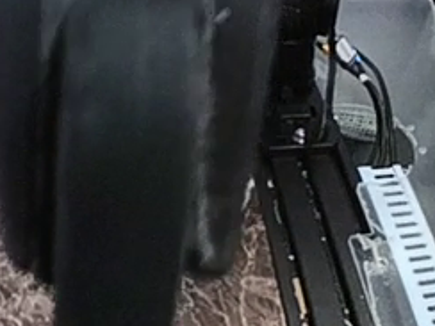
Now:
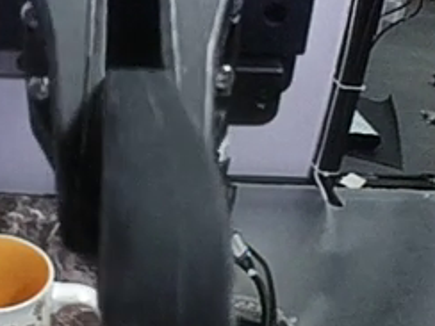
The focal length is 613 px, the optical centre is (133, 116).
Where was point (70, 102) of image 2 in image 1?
moved
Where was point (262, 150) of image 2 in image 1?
out of view
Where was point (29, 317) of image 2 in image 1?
hidden
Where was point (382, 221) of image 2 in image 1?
out of view
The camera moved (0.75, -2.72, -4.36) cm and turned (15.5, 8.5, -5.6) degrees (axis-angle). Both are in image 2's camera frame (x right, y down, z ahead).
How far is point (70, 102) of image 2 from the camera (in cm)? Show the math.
In image 1: it moved, so can't triangulate
Depth ≈ 10.2 cm
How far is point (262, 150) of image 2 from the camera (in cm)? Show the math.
In image 1: out of view, so can't triangulate
Depth ≈ 82.4 cm
